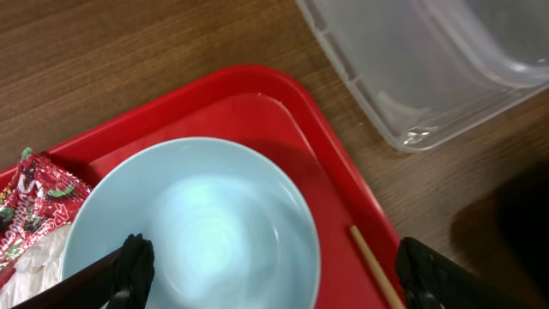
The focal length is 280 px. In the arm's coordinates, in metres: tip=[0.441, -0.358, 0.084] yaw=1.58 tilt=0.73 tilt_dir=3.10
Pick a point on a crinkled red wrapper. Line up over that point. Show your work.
Crinkled red wrapper: at (45, 194)
Going straight down, the gripper lands at: (267, 244)
Gap right in the image ≈ -0.138 m
Gap up in the image ≈ 0.028 m
Image right, in the arm's axes = (cos(yaw), sin(yaw)) = (cos(1.58), sin(1.58)) = (-0.009, 1.000)
Image up, in the arm's axes = (-sin(yaw), cos(yaw)) = (-1.000, -0.009)
Move = gap right × image right + gap up × image up = -0.138 × (-0.009, 1.000) + 0.028 × (-1.000, -0.009) = (-0.027, -0.138) m
Target = tip + move = (0.441, -0.358) + (-0.027, -0.138) = (0.414, -0.496) m
Length of the move = √((-0.027)² + (-0.138)²) = 0.141 m
Lined up already (within 0.02 m)? 0.141 ≥ 0.02, so no
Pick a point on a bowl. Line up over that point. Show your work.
Bowl: at (197, 193)
Going straight down, the gripper lands at: (267, 244)
Gap right in the image ≈ -0.047 m
Gap up in the image ≈ 0.031 m
Image right, in the arm's axes = (cos(yaw), sin(yaw)) = (cos(1.58), sin(1.58)) = (-0.009, 1.000)
Image up, in the arm's axes = (-sin(yaw), cos(yaw)) = (-1.000, -0.009)
Move = gap right × image right + gap up × image up = -0.047 × (-0.009, 1.000) + 0.031 × (-1.000, -0.009) = (-0.031, -0.047) m
Target = tip + move = (0.441, -0.358) + (-0.031, -0.047) = (0.410, -0.405) m
Length of the move = √((-0.031)² + (-0.047)²) = 0.056 m
Lined up already (within 0.02 m)? 0.056 ≥ 0.02, so no
